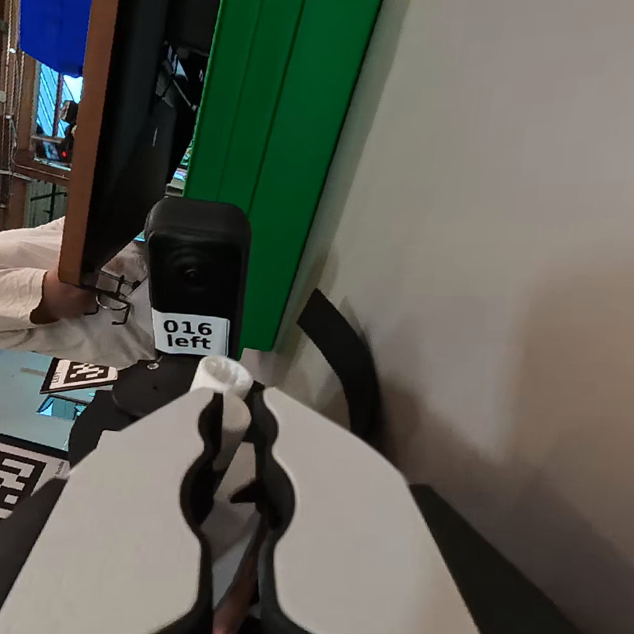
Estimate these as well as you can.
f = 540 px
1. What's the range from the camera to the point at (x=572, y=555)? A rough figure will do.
10 cm
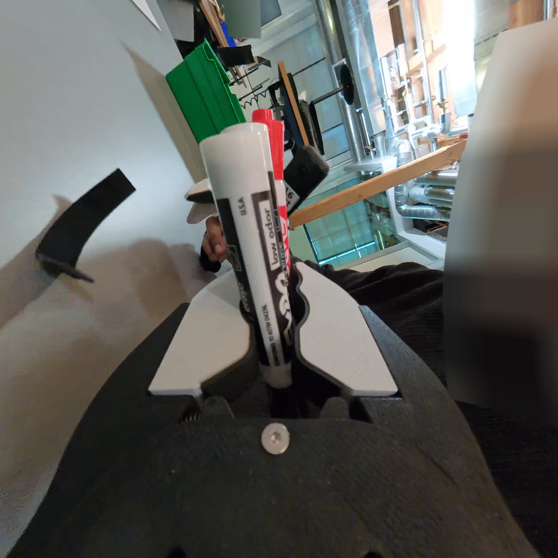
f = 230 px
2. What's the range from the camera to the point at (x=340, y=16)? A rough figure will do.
407 cm
